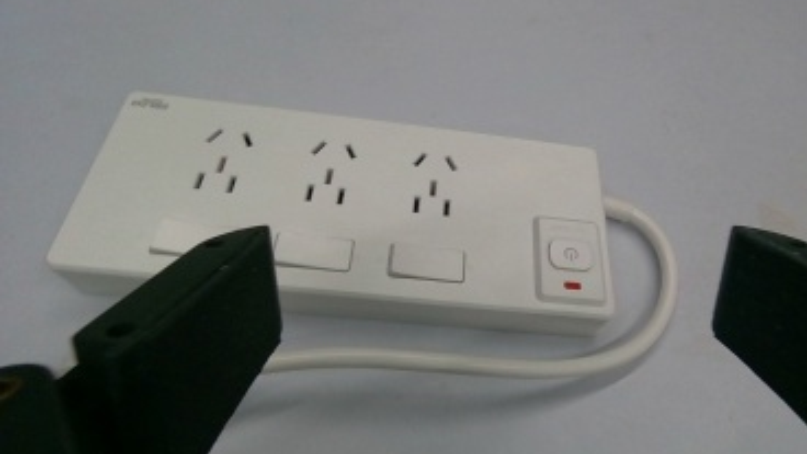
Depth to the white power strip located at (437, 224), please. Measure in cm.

19.7 centimetres

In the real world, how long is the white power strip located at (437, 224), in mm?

211 millimetres

